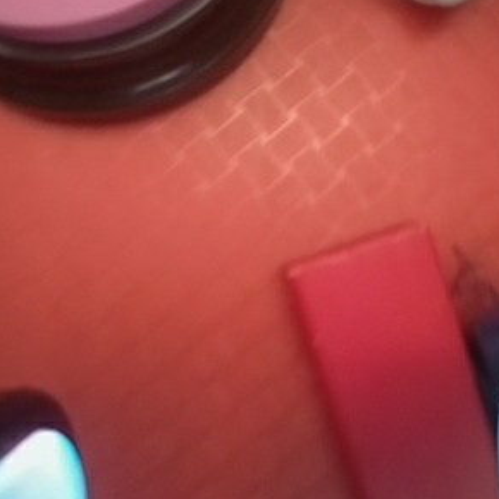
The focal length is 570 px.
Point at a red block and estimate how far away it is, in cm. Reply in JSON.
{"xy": [401, 441], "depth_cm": 10.8}
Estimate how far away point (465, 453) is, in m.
0.109
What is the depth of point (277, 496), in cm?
12.1
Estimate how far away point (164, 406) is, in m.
0.120
